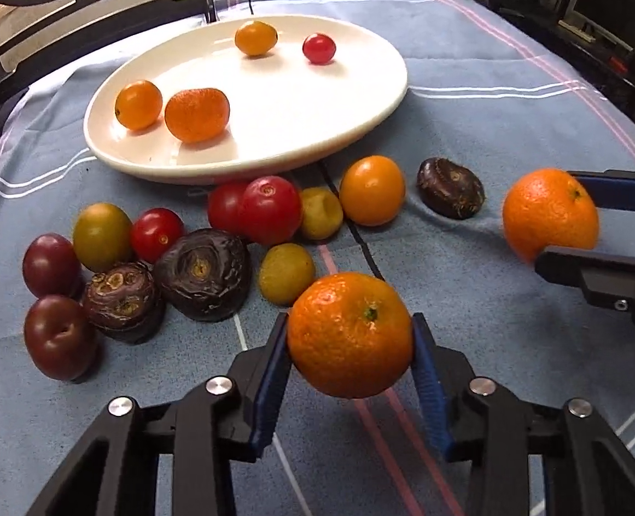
- Do you have the cherry tomato in sight?
- Yes
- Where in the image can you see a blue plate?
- Blue plate not found
- What is the depth value of the white oval plate seen at (366, 120)? Round it.
- 17 cm
